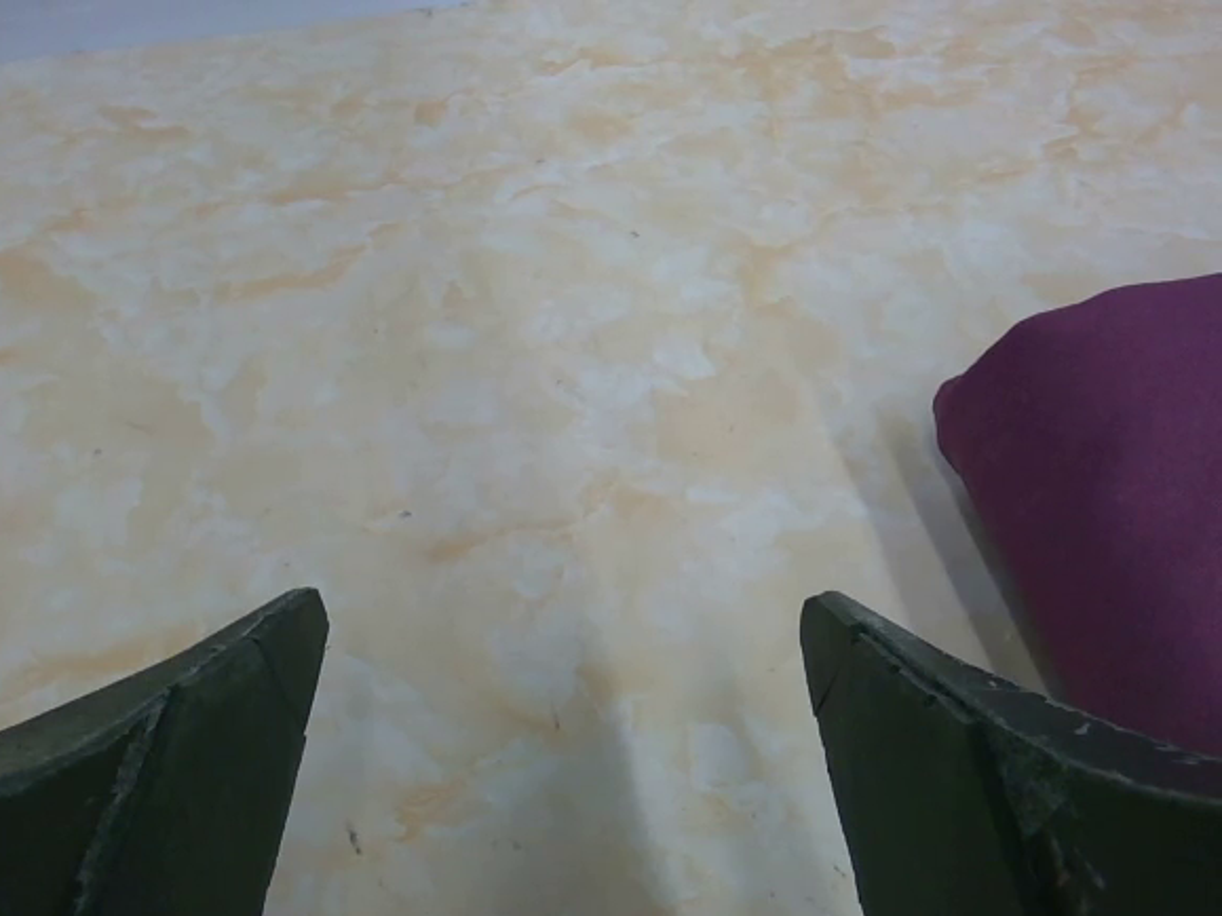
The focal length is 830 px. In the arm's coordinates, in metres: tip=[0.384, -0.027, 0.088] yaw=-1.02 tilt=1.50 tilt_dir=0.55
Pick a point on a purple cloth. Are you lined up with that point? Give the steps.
Purple cloth: pixel (1079, 433)
Where the gripper would land if lowered straight down: (579, 749)
Gap right in the picture ≈ 0.118 m
Gap up in the picture ≈ 0.052 m
Picture right, in the arm's axes = (cos(yaw), sin(yaw)) = (cos(-1.02), sin(-1.02)) = (0.523, -0.852)
Picture up, in the arm's axes = (-sin(yaw), cos(yaw)) = (0.852, 0.523)
Move = gap right × picture right + gap up × picture up = 0.118 × (0.523, -0.852) + 0.052 × (0.852, 0.523) = (0.106, -0.073) m
Target = tip + move = (0.384, -0.027) + (0.106, -0.073) = (0.490, -0.100) m
Length of the move = √(0.106² + (-0.073)²) = 0.129 m
Lined up (within 0.02 m)? 0.129 ≥ 0.02, so no
